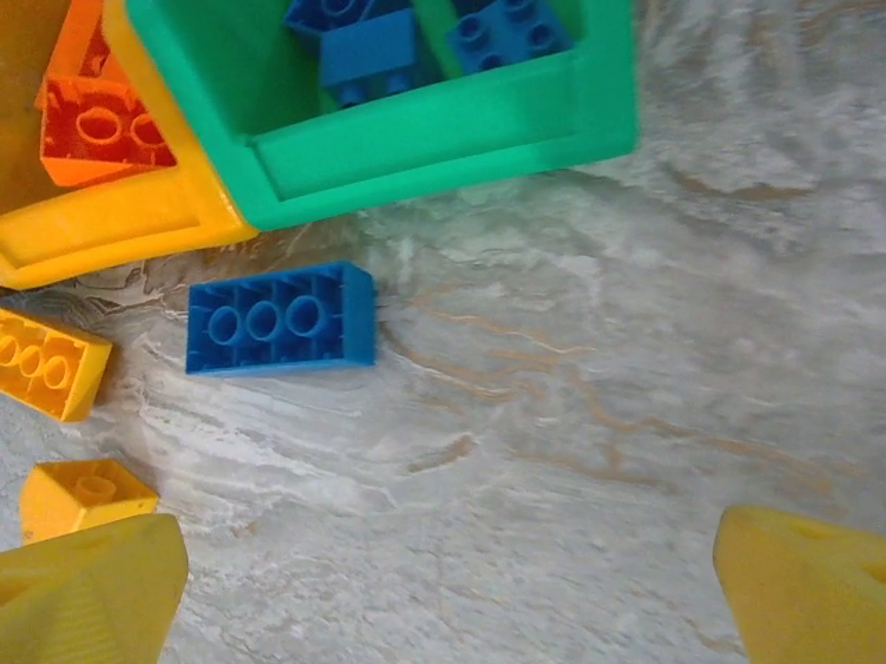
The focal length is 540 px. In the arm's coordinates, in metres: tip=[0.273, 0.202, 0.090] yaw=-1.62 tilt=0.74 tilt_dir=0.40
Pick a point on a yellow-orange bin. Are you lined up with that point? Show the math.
Yellow-orange bin: pixel (60, 234)
Going straight down, the gripper lands at: (541, 498)
Offset right in the image ≈ -0.160 m
Offset up in the image ≈ 0.092 m
Image right, in the arm's axes = (cos(yaw), sin(yaw)) = (cos(-1.62), sin(-1.62)) = (-0.049, -0.999)
Image up, in the arm's axes = (-sin(yaw), cos(yaw)) = (0.999, -0.049)
Move = offset right × image right + offset up × image up = -0.160 × (-0.049, -0.999) + 0.092 × (0.999, -0.049) = (0.100, 0.155) m
New position = tip + move = (0.273, 0.202) + (0.100, 0.155) = (0.373, 0.357) m
Distance to move = √(0.100² + 0.155²) = 0.184 m
Lined up (within 0.02 m)? 0.184 ≥ 0.02, so no
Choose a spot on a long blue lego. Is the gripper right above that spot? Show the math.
Long blue lego: pixel (302, 318)
Going straight down, the gripper lands at: (541, 498)
Offset right in the image ≈ -0.071 m
Offset up in the image ≈ 0.058 m
Image right, in the arm's axes = (cos(yaw), sin(yaw)) = (cos(-1.62), sin(-1.62)) = (-0.049, -0.999)
Image up, in the arm's axes = (-sin(yaw), cos(yaw)) = (0.999, -0.049)
Move = offset right × image right + offset up × image up = -0.071 × (-0.049, -0.999) + 0.058 × (0.999, -0.049) = (0.061, 0.068) m
New position = tip + move = (0.273, 0.202) + (0.061, 0.068) = (0.334, 0.270) m
Distance to move = √(0.061² + 0.068²) = 0.091 m
Lined up (within 0.02 m)? 0.091 ≥ 0.02, so no
